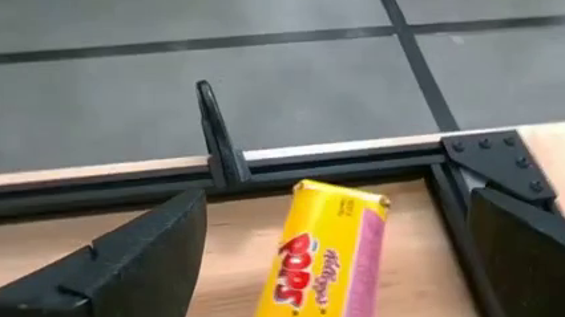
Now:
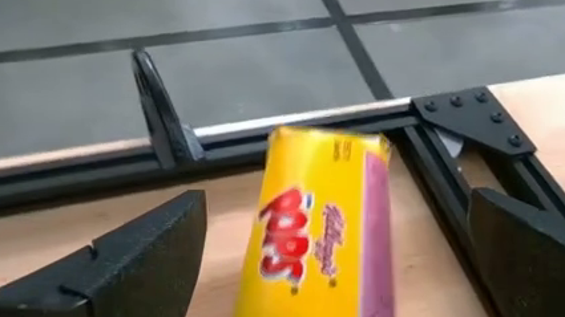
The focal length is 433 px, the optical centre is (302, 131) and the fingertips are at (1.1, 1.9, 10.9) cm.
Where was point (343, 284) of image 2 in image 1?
[331, 312]
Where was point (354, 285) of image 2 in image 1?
[338, 315]
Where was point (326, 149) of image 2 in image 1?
[333, 204]
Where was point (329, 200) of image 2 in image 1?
[330, 246]
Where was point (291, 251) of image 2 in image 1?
[297, 283]
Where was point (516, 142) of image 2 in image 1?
[537, 188]
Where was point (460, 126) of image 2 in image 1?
[484, 168]
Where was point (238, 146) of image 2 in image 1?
[281, 172]
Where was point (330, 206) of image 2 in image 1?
[330, 250]
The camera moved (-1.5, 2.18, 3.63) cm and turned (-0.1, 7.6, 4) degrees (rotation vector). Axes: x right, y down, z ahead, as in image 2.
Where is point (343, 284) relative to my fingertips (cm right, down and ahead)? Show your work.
Match in image 1: (331, 312)
Lens distortion: small
Without the rotation = (331, 312) rotated by (0.1, -7.6, -4) degrees = (286, 310)
Parallax in x = 286 − 343 = -57 px
Pixels from centre = 286 − 302 = -16 px
Depth = (focal length × move right − pixels from centre × move ahead) ÷ parallax = (433 × (-1.5) − (-16) × 3.63) ÷ (-57) = (-649.5 − (-58.08)) ÷ (-57) = -591.42 ÷ (-57) = 10.4 cm
Right of the camera = (x − centre x) × depth ÷ focal length = (343 − 302) × 10.4 ÷ 433 = 1.0 cm
Down from the camera = (y − centre y) × depth ÷ focal length = (284 − 131) × 10.4 ÷ 433 = 3.7 cm
From the fingertips = (right, down, depth) − fingertips = (1.0, 3.7, 10.4) − (1.1, 1.9, 10.9) = (-0.1, 1.8, -0.5) cm
Would closing now pinch that exact spot? maybe
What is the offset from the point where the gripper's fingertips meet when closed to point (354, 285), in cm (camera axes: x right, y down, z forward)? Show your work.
Match in image 1: (338, 315)
Lens distortion: small
Without the rotation = (338, 315) rotated by (0.1, -7.6, -4) degrees = (293, 312)
Parallax in x = 293 − 354 = -61 px
Pixels from centre = 293 − 302 = -9 px
Depth = (focal length × move right − pixels from centre × move ahead) ÷ parallax = (433 × (-1.5) − (-9) × 3.63) ÷ (-61) = (-649.5 − (-32.67)) ÷ (-61) = -616.83 ÷ (-61) = 10.1 cm
Right of the camera = (x − centre x) × depth ÷ focal length = (354 − 302) × 10.1 ÷ 433 = 1.2 cm
Down from the camera = (y − centre y) × depth ÷ focal length = (285 − 131) × 10.1 ÷ 433 = 3.6 cm
From the fingertips = (right, down, depth) − fingertips = (1.2, 3.6, 10.1) − (1.1, 1.9, 10.9) = (0.1, 1.7, -0.8) cm
Would closing now pinch that exact spot? maybe
